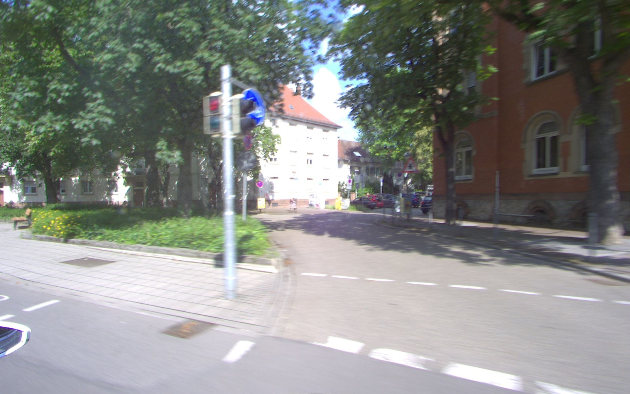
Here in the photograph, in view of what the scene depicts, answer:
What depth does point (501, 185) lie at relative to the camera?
52.4 ft

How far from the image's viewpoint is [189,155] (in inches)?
451

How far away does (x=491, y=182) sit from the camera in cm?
1634

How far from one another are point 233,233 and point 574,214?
1368 cm

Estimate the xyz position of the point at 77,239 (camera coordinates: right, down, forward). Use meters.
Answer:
(-7.39, 1.08, 10.02)

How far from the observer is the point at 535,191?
14290mm

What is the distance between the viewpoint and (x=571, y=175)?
12807 mm

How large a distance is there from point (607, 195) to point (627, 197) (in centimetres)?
382

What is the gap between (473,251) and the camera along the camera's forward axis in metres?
8.56

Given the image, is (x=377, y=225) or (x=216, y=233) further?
(x=377, y=225)

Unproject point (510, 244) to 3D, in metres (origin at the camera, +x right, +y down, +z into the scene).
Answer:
(5.70, 1.18, 9.43)

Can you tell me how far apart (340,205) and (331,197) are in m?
9.39

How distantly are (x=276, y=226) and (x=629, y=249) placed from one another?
42.6 ft

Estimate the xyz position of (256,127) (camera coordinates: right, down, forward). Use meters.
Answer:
(-0.91, -1.11, 4.94)

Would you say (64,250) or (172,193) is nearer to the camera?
(64,250)

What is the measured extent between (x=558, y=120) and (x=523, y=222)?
173 inches

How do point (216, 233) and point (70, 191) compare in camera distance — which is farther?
point (70, 191)

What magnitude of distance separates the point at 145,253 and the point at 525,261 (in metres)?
9.30

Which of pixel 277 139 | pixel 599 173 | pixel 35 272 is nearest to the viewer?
pixel 35 272

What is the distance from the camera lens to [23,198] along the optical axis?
3796 cm

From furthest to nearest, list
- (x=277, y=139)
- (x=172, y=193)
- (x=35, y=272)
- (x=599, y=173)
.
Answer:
(x=172, y=193) > (x=277, y=139) > (x=599, y=173) > (x=35, y=272)

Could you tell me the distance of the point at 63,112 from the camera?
29.1 ft

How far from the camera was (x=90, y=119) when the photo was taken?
8.37 metres
